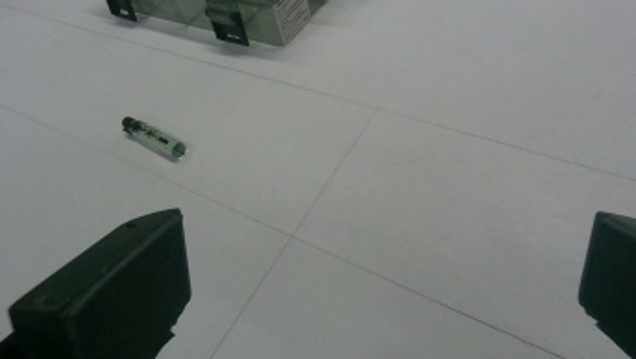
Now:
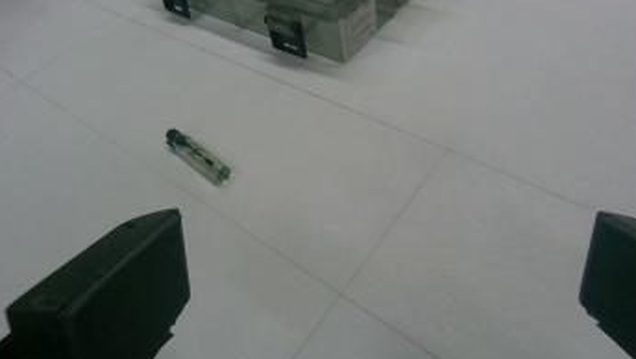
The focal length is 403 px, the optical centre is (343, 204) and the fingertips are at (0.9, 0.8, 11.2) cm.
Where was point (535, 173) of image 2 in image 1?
[455, 120]
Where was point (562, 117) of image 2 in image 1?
[477, 73]
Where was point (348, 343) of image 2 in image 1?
[301, 274]
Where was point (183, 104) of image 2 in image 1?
[137, 96]
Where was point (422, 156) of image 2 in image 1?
[356, 116]
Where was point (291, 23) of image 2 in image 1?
[229, 12]
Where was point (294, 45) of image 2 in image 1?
[237, 35]
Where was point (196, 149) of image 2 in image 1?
[150, 131]
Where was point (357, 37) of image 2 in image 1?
[293, 22]
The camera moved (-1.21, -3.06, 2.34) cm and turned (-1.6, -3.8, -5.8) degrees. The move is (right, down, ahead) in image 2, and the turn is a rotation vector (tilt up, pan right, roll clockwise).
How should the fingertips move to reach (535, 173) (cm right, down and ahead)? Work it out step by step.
Same point in image 1: (455, 120)
Lens distortion: small
With the camera's turn undone = (455, 120) rotated by (1.6, 3.8, 5.8) degrees = (494, 120)
Shift in y = 120 - 173 = -53 px
Pixels from centre = 120 - 204 = -84 px
Depth = (focal length * move down - pixels from centre * move ahead) / shift = (403 * (-3.06) - (-84) * 2.34) / (-53) = (-1233.18 - (-196.56)) / (-53) = -1036.62 / (-53) = 19.6 cm
Right of the camera = (x - centre x) * depth / focal length = (535 - 343) * 19.6 / 403 = 9.3 cm
Down from the camera = (y - centre y) * depth / focal length = (173 - 204) * 19.6 / 403 = -1.5 cm
Offset = (right, down, depth) - fingertips = (9.3, -1.5, 19.6) - (0.9, 0.8, 11.2) = (8.4, -2.3, 8.4) cm
Would closing now pinch that exact spot? no
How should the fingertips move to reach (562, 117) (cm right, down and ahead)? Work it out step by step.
Same point in image 1: (477, 73)
Lens distortion: small
With the camera's turn undone = (477, 73) rotated by (1.6, 3.8, 5.8) degrees = (523, 73)
Shift in y = 73 - 117 = -44 px
Pixels from centre = 73 - 204 = -131 px
Depth = (focal length * move down - pixels from centre * move ahead) / shift = (403 * (-3.06) - (-131) * 2.34) / (-44) = (-1233.18 - (-306.54)) / (-44) = -926.64 / (-44) = 21.1 cm
Right of the camera = (x - centre x) * depth / focal length = (562 - 343) * 21.1 / 403 = 11.5 cm
Down from the camera = (y - centre y) * depth / focal length = (117 - 204) * 21.1 / 403 = -4.6 cm
Offset = (right, down, depth) - fingertips = (11.5, -4.6, 21.1) - (0.9, 0.8, 11.2) = (10.6, -5.4, 9.9) cm
Would closing now pinch that exact spot? no
